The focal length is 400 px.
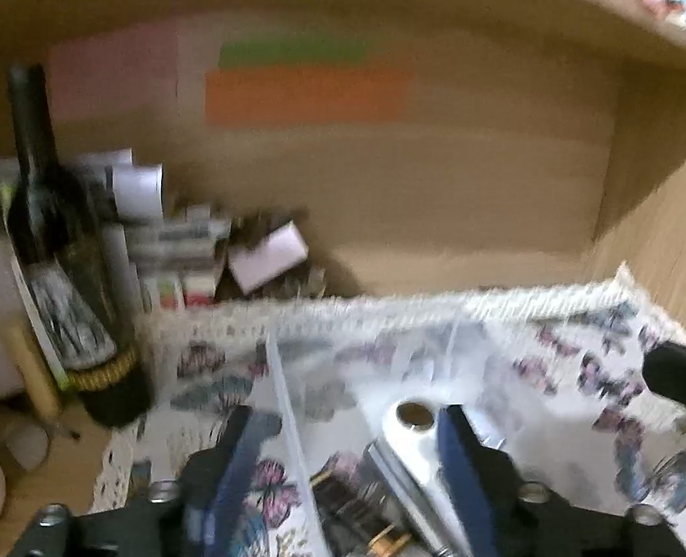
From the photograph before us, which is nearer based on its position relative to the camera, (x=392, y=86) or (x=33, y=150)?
(x=33, y=150)

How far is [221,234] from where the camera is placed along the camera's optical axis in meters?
0.33

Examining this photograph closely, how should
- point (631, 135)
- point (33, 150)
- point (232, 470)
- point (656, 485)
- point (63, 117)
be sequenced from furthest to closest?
point (631, 135) > point (63, 117) > point (656, 485) > point (33, 150) > point (232, 470)

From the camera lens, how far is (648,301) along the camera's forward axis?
0.40 meters

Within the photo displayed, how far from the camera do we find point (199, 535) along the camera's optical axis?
6.3 centimetres

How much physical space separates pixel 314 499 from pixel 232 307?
0.624ft

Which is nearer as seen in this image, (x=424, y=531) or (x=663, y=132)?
(x=424, y=531)

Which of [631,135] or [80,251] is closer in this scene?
[80,251]

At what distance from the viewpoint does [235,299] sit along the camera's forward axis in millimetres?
371

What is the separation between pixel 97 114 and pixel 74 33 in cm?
9.7

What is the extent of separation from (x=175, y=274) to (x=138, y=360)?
8.0 cm

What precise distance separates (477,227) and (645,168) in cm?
25.3

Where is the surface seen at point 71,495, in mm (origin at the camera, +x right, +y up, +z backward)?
(-212, -161, -224)

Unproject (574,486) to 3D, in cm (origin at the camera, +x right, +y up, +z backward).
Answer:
(17.7, -15.4, -23.9)

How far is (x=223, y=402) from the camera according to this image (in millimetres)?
312

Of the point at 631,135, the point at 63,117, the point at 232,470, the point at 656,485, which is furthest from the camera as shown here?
the point at 631,135

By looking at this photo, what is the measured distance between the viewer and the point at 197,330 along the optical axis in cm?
35.1

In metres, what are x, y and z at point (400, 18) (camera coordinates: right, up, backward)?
(0.057, 0.273, -0.354)

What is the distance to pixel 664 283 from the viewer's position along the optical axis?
386mm

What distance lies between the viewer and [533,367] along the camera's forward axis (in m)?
0.37

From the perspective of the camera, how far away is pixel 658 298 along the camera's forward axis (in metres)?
0.40

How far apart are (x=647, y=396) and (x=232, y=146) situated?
0.51 m

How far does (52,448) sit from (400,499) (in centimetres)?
29.5
